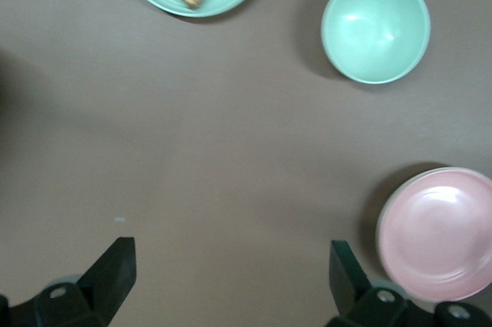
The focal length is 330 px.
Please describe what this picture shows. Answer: The picture shows a plain greyish-brown surface holding several pieces of green and pink dishware, with two black gripper fingers visible at the bottom edge.
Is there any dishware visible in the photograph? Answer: Yes, dishware is visible.
How far is it, along the gripper's heading, from the fingertips to the pink plate at pixel 444,233, in m? Answer: 0.307 m
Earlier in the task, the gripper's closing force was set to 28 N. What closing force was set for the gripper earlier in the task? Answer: 28 N.
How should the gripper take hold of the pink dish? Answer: Gently, by its rim.
